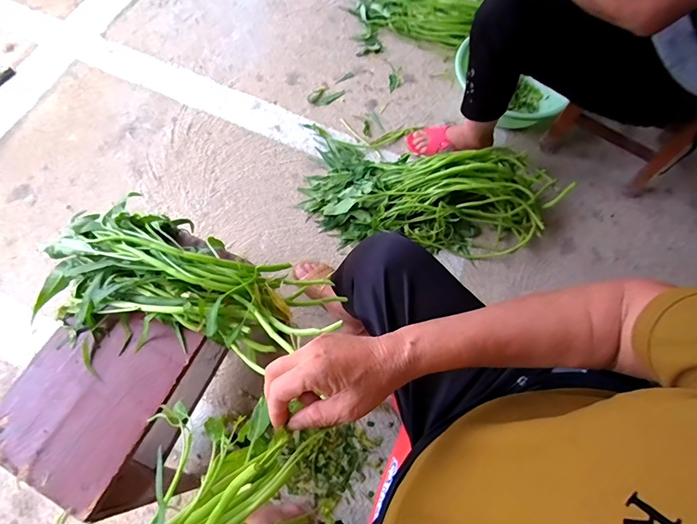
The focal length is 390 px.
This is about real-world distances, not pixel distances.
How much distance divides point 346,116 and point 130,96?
0.641 meters

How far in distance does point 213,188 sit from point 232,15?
0.631m

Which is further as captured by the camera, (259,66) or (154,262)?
(259,66)

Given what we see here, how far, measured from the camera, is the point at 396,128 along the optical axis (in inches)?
43.85

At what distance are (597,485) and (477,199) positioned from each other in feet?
2.581

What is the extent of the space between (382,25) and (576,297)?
119.5 cm

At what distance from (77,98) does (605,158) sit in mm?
1491

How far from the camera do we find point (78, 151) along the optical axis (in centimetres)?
109.0

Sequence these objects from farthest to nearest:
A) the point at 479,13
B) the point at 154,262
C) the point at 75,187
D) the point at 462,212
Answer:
the point at 75,187, the point at 462,212, the point at 479,13, the point at 154,262

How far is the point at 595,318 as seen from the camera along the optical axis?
0.317 meters

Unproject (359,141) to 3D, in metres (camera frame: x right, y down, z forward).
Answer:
(0.032, -0.336, 1.099)

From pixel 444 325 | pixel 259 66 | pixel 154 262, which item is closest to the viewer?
pixel 444 325

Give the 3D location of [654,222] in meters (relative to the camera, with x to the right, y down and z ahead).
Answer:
(0.811, -0.105, 1.022)

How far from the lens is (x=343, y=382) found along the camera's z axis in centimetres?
30.7

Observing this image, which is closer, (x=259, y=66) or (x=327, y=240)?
(x=327, y=240)

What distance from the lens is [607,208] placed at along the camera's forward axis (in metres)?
1.048

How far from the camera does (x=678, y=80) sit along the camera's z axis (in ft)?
2.360

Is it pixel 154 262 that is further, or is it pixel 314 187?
pixel 314 187

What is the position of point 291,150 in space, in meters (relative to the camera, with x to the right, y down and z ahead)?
(-0.157, -0.306, 1.085)

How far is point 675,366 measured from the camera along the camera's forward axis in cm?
26.4

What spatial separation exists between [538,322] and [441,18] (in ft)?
3.834

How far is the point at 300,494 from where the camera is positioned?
789 millimetres

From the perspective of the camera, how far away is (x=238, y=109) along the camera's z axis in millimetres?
1135
